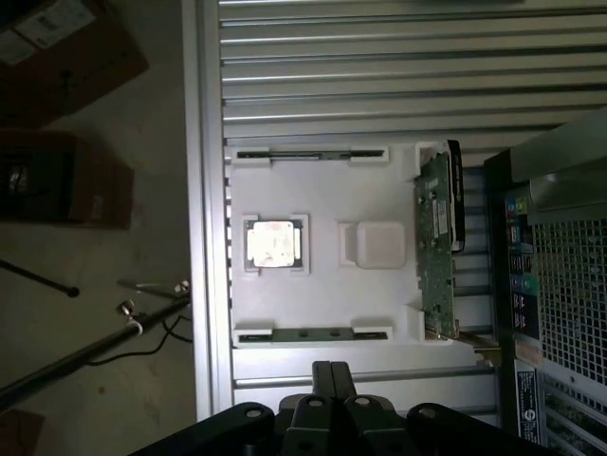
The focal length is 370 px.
### Find any ram and give the pixel.
(313, 335)

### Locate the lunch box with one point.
Not in view

### Where in the image can you see the expansion card?
(436, 228)

### Point to a square processor chip.
(275, 243)

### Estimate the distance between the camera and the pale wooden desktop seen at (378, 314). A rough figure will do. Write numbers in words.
Not in the image

